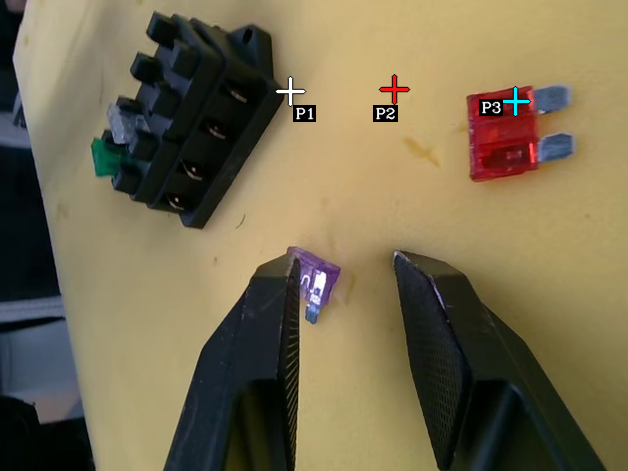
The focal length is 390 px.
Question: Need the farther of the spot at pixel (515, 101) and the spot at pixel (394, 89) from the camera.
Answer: spot at pixel (394, 89)

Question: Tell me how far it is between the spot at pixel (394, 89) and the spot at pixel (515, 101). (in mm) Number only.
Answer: 31

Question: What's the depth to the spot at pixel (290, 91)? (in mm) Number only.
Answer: 124

